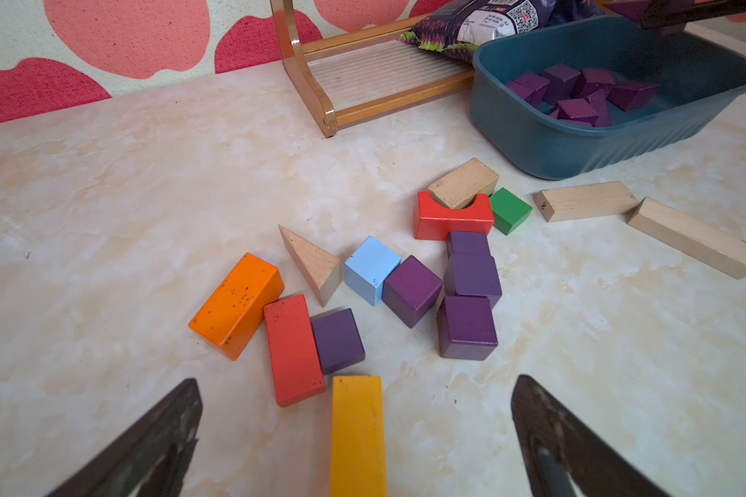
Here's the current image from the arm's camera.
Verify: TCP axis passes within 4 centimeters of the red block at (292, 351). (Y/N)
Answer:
N
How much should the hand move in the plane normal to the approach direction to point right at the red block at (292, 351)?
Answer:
3.9 centimeters to the left and 7.4 centimeters down
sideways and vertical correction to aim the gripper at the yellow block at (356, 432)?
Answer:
0.2 centimeters to the right and 8.8 centimeters down
